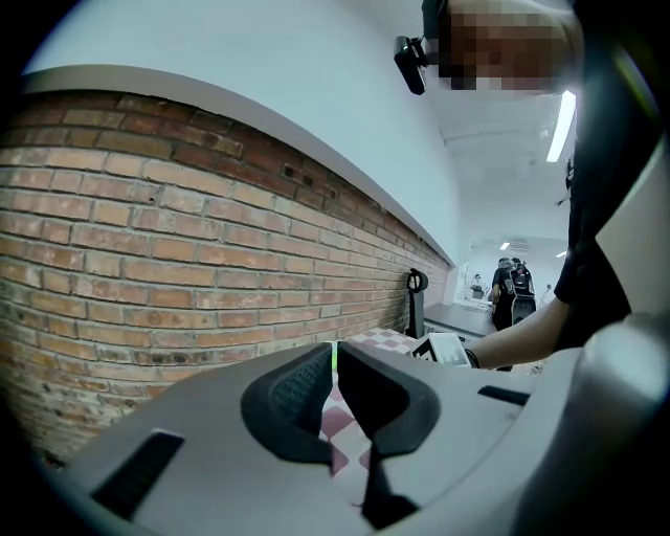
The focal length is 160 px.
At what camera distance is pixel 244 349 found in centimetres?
42.5

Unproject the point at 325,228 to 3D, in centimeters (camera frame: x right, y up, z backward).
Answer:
(-4.2, 14.4, -59.2)

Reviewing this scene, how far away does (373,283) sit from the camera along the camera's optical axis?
86.7 cm

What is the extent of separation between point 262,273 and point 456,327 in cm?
156.0

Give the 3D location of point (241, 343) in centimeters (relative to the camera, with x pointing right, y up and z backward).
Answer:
(-29.3, -24.0, -41.8)

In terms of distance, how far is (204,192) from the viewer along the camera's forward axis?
313mm

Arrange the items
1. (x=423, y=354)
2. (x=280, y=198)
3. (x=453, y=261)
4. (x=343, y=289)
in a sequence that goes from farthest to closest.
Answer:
1. (x=453, y=261)
2. (x=343, y=289)
3. (x=280, y=198)
4. (x=423, y=354)

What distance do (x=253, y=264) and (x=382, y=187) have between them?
0.544 metres

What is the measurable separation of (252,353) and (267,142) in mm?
674

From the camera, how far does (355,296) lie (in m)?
0.771

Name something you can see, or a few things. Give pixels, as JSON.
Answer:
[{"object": "ceiling strip light", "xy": [567, 124]}]

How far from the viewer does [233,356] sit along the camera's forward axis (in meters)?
0.402

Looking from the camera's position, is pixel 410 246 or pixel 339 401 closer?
pixel 339 401

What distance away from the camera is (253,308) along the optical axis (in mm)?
439

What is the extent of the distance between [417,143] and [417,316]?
1.142 meters

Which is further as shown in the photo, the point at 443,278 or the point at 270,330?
the point at 443,278

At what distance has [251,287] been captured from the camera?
43.1cm

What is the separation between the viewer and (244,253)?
0.407 meters
